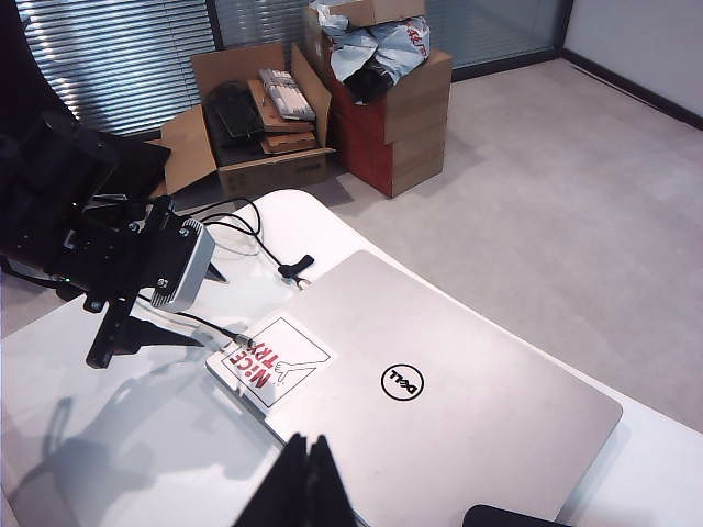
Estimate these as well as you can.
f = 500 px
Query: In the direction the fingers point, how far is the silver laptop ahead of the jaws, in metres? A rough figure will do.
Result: 0.25
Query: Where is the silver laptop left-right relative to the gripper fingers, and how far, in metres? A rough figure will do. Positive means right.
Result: +0.08
